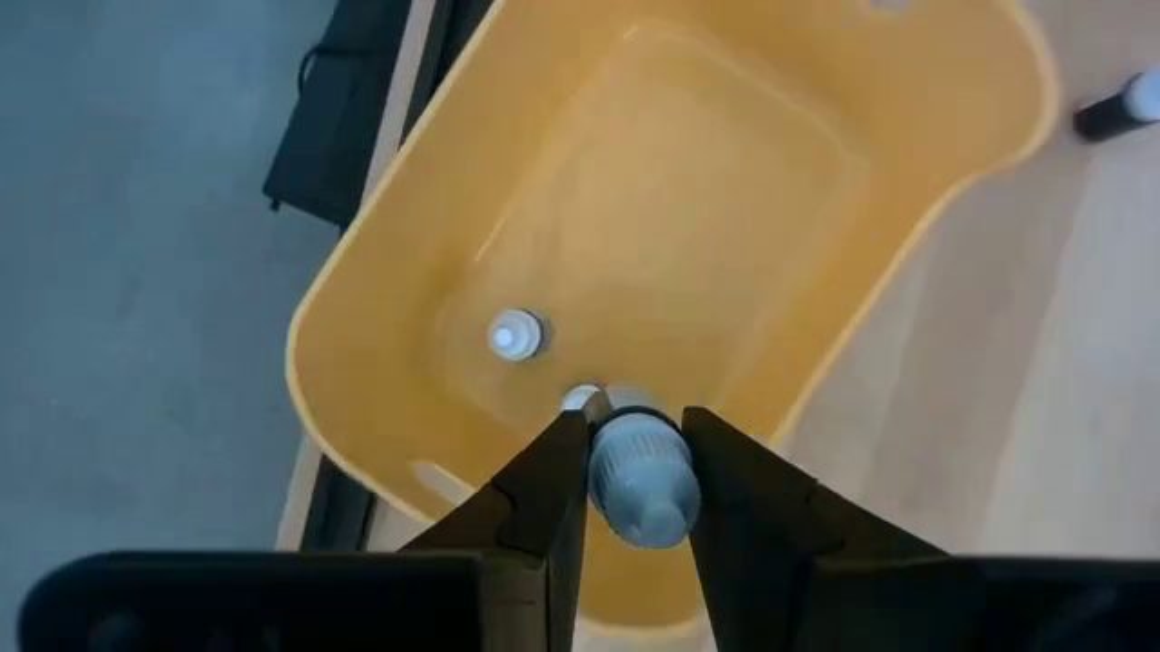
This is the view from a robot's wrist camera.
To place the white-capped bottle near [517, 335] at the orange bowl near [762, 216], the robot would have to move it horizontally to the right in the image.
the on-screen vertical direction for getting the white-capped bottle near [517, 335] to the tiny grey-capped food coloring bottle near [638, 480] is down
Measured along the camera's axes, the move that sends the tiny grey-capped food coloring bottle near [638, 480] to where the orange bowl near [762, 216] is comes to 2.5 inches right, 2.7 inches up and 5.9 inches forward.
